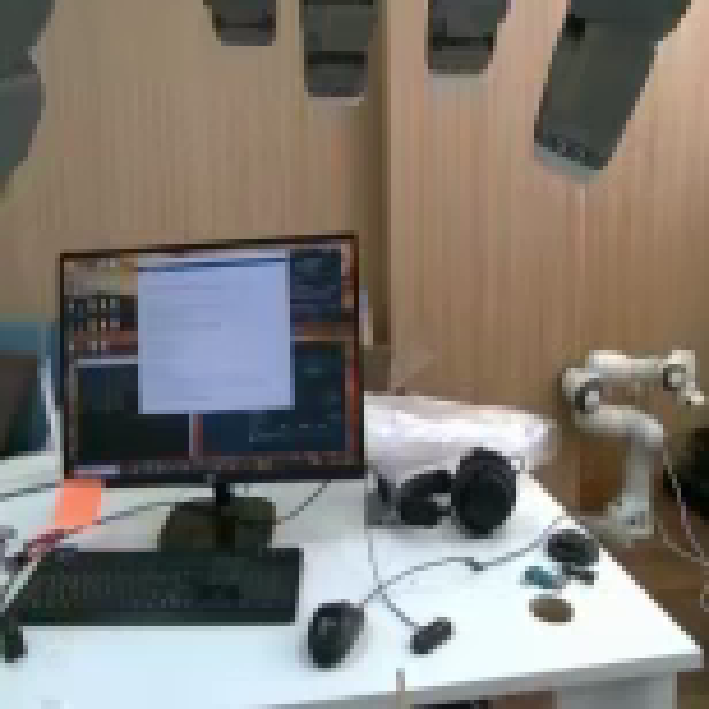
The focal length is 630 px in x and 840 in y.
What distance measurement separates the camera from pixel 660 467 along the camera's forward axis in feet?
9.819

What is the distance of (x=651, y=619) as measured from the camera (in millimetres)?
900

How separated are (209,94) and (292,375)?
172.8 centimetres

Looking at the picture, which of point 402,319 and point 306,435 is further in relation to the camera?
point 402,319

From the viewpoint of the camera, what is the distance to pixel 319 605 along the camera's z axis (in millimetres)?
875

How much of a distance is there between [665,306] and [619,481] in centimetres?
61.9

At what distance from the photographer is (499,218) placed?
2.618m

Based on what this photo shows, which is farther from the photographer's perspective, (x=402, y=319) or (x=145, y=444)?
(x=402, y=319)

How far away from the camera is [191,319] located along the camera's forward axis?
42.42 inches

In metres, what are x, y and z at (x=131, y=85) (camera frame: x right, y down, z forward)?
(-0.910, -0.827, 2.459)

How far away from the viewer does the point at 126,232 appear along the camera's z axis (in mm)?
2536

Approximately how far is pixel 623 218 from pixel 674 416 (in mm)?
722

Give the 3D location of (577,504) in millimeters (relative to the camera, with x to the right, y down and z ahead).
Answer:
(967, 487, 2871)

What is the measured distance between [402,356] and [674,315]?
1.338 metres

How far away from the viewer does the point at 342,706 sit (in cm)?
77.6

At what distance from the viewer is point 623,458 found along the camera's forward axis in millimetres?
2649

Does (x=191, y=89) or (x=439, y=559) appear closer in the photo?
(x=439, y=559)

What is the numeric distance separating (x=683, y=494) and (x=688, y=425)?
23.1cm

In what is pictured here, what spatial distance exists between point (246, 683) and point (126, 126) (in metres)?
2.120

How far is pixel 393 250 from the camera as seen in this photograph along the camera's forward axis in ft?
8.367

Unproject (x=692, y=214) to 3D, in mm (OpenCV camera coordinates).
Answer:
(1453, -461, 2811)
